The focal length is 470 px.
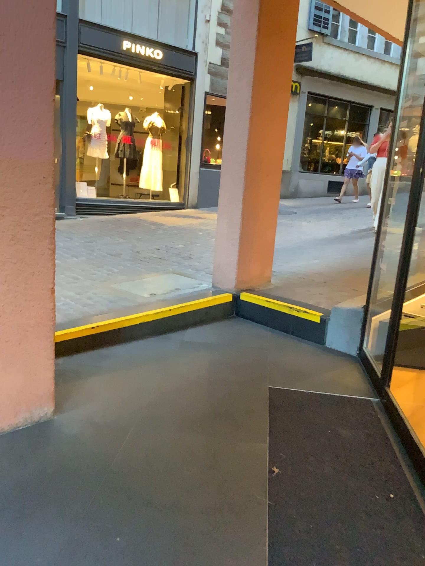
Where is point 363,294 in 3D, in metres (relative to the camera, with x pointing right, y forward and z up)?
(1.21, 3.80, -0.14)

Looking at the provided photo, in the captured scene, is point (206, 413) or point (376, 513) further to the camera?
point (206, 413)

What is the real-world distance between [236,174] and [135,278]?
1.30 m

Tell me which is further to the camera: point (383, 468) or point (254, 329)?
point (254, 329)

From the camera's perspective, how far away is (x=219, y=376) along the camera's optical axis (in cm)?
272

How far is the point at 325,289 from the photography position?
3.95m

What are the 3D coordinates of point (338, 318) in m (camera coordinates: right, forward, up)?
(0.87, 3.25, -0.29)

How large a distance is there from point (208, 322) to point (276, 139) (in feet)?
5.14

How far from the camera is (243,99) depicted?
3650mm

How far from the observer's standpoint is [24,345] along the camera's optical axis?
1.97 meters

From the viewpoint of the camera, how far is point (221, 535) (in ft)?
4.92

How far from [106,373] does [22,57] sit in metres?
1.62

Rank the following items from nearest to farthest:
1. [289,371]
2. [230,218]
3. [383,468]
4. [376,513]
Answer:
1. [376,513]
2. [383,468]
3. [289,371]
4. [230,218]

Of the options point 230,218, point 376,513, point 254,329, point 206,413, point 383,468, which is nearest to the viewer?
point 376,513

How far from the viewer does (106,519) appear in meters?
1.53

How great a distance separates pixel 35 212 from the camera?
1.88m

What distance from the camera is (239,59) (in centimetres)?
361

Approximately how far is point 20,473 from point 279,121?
3085 millimetres

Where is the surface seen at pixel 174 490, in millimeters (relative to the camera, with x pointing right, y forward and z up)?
(-131, 1690, -764)

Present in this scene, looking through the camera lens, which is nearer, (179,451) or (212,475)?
(212,475)

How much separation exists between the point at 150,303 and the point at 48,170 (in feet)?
6.04

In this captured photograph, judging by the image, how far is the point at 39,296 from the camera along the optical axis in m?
1.96

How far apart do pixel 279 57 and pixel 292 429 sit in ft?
9.33
